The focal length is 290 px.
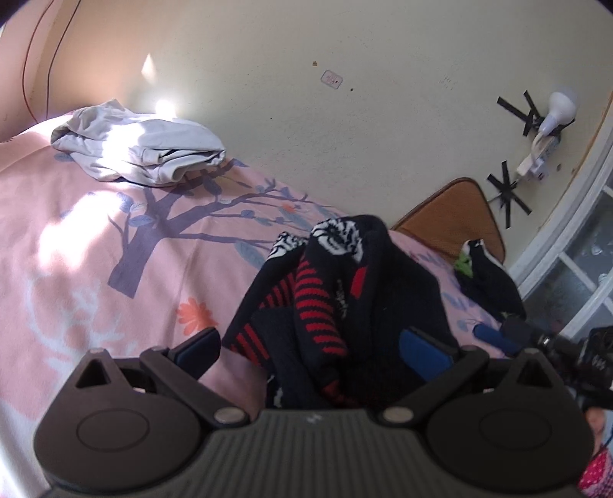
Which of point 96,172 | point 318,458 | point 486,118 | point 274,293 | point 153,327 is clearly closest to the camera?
point 318,458

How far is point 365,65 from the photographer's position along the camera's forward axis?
39.7 cm

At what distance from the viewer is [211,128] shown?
0.43 meters

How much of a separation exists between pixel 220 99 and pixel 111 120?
0.19m

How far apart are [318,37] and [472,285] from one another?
54.7 cm

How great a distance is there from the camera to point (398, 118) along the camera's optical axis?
0.46 m

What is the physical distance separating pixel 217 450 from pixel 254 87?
0.49 m

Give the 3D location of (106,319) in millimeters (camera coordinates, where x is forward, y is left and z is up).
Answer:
(142, 130, -35)

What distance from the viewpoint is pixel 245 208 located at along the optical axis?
35.8 cm

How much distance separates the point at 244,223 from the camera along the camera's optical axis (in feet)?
1.07

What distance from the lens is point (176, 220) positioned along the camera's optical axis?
260 millimetres

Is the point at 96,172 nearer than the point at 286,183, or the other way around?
the point at 96,172

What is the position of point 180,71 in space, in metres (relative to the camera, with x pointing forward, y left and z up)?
(0.354, 0.218, 0.315)

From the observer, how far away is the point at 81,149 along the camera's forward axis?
230 mm

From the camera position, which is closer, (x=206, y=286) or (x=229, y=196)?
(x=206, y=286)

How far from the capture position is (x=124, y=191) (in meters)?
0.24

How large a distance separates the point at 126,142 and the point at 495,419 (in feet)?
1.24
